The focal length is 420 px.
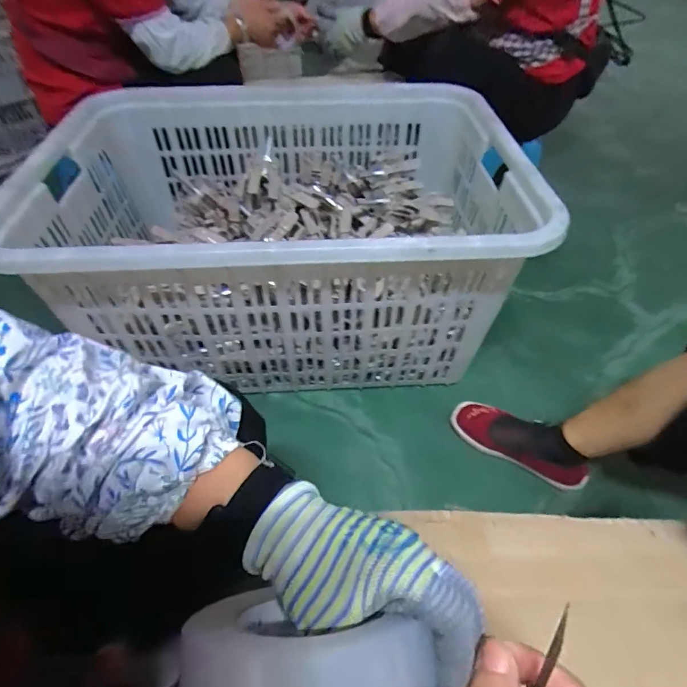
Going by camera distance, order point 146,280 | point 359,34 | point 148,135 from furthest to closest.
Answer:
point 359,34, point 148,135, point 146,280

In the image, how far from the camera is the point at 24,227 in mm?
686

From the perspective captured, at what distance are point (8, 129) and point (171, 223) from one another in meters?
1.005

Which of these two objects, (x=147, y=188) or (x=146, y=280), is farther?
(x=147, y=188)

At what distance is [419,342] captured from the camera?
760mm

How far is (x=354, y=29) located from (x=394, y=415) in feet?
3.421

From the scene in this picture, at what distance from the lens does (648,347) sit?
0.962 meters

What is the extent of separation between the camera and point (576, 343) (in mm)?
981

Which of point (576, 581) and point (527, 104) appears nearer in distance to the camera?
point (576, 581)

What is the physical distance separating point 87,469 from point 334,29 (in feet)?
4.262

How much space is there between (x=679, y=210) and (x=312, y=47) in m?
1.318

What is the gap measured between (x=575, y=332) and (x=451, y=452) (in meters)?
0.468

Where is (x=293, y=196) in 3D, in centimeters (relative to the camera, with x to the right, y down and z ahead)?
(-10.2, -30.2, 86.9)

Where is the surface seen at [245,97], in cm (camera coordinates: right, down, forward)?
(-21.8, -54.6, 93.8)

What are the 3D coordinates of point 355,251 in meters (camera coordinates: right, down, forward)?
(0.015, -0.117, 0.540)

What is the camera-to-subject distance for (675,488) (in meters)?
0.707

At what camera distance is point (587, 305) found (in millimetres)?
1056

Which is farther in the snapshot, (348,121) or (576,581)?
(348,121)

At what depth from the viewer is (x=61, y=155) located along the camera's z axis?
0.771 m

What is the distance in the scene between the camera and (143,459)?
24.1 centimetres

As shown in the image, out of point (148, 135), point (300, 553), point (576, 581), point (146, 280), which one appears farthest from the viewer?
point (148, 135)

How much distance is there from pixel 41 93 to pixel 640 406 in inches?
57.56

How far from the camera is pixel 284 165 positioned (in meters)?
1.011
